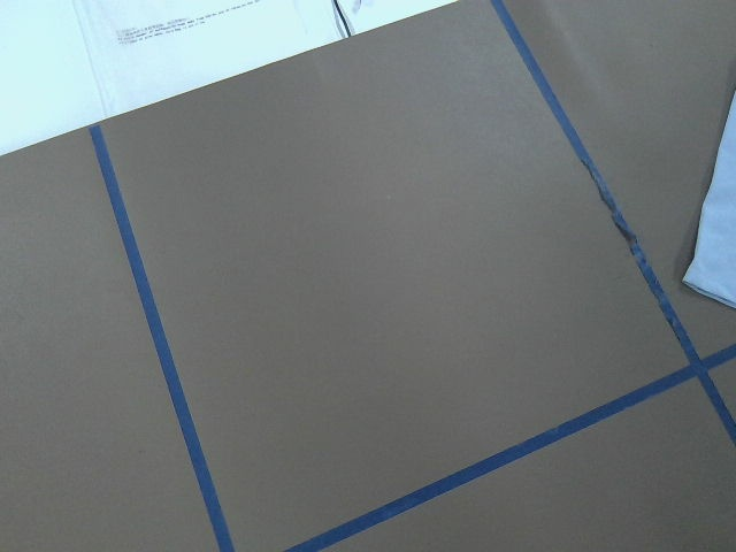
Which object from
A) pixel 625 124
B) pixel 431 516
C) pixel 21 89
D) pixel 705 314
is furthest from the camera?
pixel 21 89

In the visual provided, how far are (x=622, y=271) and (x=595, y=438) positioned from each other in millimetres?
143

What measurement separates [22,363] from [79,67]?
14.48 inches

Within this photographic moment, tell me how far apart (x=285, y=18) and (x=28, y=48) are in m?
0.302

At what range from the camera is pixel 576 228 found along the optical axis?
46.9cm

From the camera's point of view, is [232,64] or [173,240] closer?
[173,240]

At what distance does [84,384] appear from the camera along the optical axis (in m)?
0.426

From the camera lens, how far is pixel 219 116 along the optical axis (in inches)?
19.27

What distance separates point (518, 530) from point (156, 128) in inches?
17.93

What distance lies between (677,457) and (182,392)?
0.397 meters

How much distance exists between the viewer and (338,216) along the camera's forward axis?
0.468 meters

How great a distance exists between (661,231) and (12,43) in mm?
732

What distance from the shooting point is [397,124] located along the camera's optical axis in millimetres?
492

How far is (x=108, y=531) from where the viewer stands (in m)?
0.399

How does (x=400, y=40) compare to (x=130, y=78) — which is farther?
(x=130, y=78)

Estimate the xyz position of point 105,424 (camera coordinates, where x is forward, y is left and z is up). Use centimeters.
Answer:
(41.9, 20.7, -11.4)

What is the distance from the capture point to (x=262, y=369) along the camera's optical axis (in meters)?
0.433

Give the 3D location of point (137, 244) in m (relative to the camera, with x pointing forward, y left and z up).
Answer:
(0.457, 0.198, 0.030)

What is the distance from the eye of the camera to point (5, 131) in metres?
0.595

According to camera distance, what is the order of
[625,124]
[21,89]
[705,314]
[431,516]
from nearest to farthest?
[431,516] < [705,314] < [625,124] < [21,89]

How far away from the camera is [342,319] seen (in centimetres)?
44.5

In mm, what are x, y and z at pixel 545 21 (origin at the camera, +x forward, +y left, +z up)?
(523, -173, 253)

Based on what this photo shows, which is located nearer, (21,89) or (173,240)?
(173,240)
